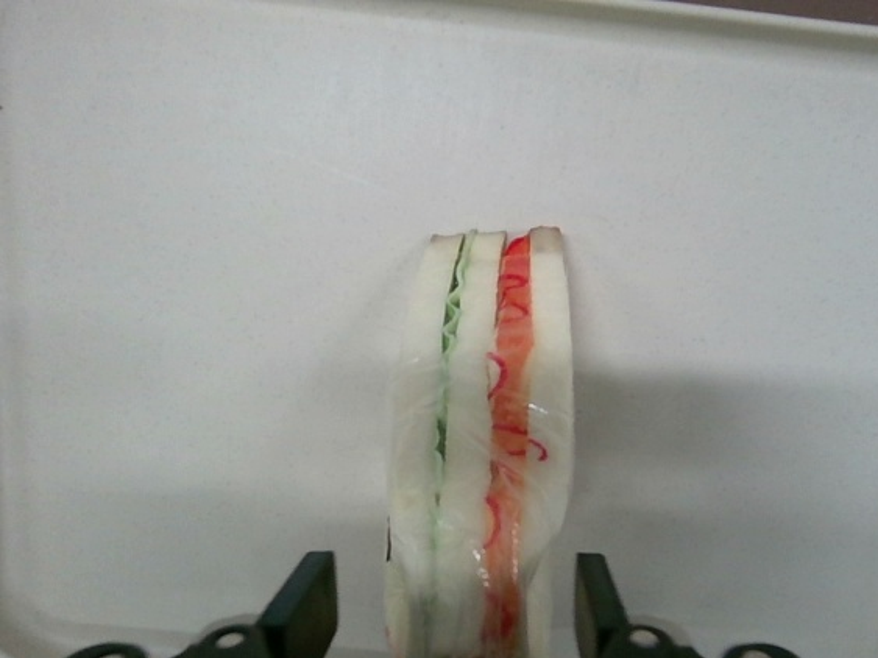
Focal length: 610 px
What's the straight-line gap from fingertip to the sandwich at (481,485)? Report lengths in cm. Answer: Roughly 2.8 cm
